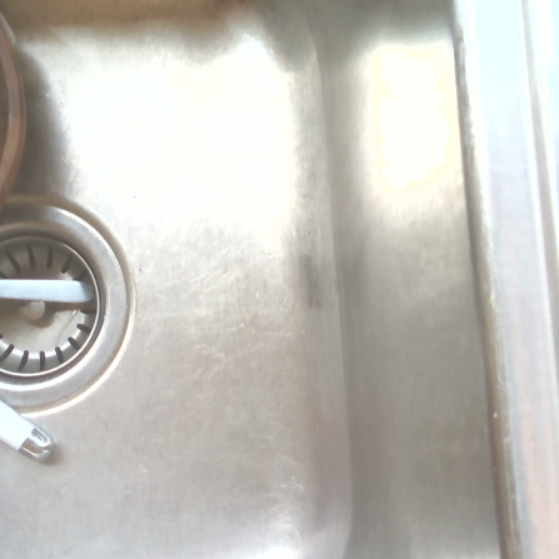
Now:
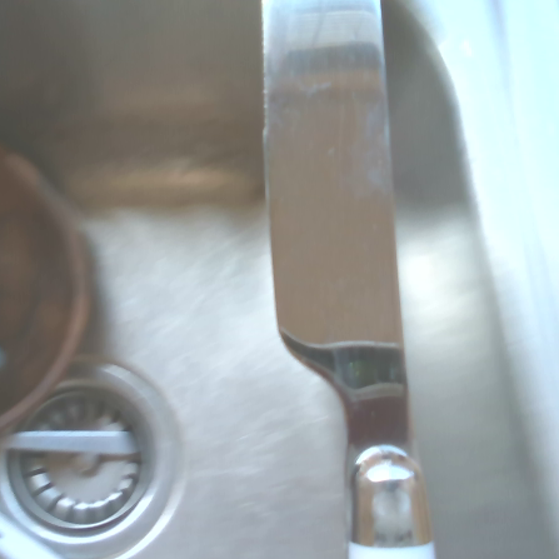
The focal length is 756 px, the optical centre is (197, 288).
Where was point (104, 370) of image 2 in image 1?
[50, 212]
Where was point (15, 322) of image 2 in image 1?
out of view
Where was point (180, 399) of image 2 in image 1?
[130, 240]
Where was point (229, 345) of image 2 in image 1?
[182, 182]
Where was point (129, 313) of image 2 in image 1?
[73, 149]
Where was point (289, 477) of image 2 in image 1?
[246, 318]
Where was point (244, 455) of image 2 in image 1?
[198, 297]
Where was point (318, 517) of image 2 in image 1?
[276, 358]
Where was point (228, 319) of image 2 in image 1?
[181, 154]
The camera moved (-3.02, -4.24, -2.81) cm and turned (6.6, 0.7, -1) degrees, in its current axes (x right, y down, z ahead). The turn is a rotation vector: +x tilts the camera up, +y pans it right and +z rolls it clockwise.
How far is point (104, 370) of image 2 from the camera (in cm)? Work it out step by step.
Same point in image 1: (50, 212)
Lens distortion: small
With the camera's turn undone = (50, 212) rotated by (-6.6, -0.7, 1) degrees = (42, 297)
Parallax in y = 297 - 370 = -73 px
Pixels from centre = 297 - 288 = 9 px
Depth = (focal length * move down - pixels from centre * move ahead) / parallax = (756 * (-4.24) - 9 * (-2.81)) / (-73) = (-3205.44 - (-25.29)) / (-73) = -3180.15 / (-73) = 43.6 cm
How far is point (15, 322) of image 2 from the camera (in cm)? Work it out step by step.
Same point in image 1: out of view, so can't triangulate
Estimated depth ~ 42.4 cm
